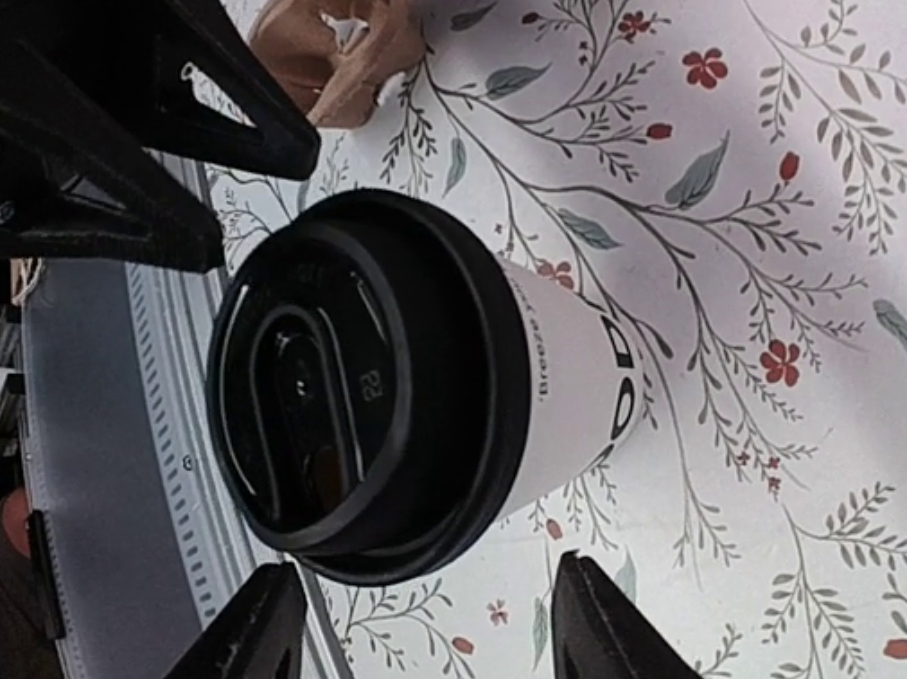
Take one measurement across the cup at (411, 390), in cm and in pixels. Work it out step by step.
Physical span ≈ 7.1 cm
Opposite edges: (297, 219), (497, 518)
Span in pixels = √((497 − 297)² + (518 − 219)²) = 360 px
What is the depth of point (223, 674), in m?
0.061
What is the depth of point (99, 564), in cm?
47.6
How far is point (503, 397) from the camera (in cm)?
10.3
